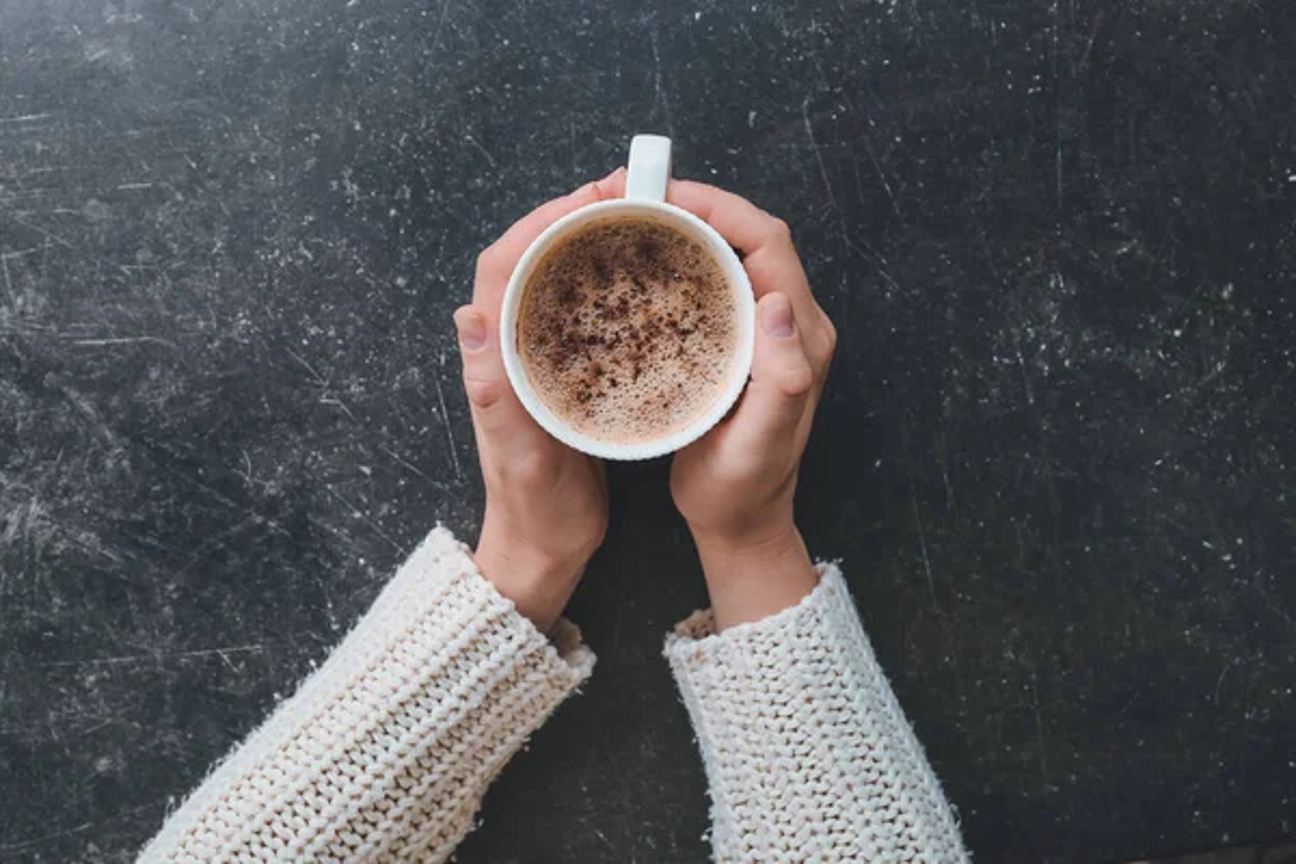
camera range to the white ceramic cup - 0.61 m
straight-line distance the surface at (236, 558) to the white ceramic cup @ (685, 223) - 0.25 m
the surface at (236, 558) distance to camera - 0.73 m
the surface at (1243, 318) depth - 0.73 m
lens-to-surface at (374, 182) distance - 0.72 m
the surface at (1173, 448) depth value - 0.73 m
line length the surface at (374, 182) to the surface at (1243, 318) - 0.37 m
